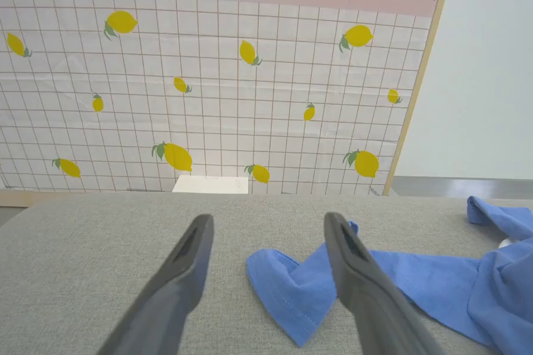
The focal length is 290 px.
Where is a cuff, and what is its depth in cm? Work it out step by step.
Location: (293, 295)
Edges: (262, 249), (307, 340)
Size in the image = sqrt((307 - 262)**2 + (340 - 249)**2) = 102 px
True size ~ 8.4 cm
Depth = focal length * true size / size in the image = 290 * 8.4 / 102 = 23.9 cm
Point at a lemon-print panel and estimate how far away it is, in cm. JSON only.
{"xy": [205, 88], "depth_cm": 81.5}
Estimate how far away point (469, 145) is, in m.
1.12
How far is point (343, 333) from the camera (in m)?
0.22
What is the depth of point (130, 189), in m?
0.98
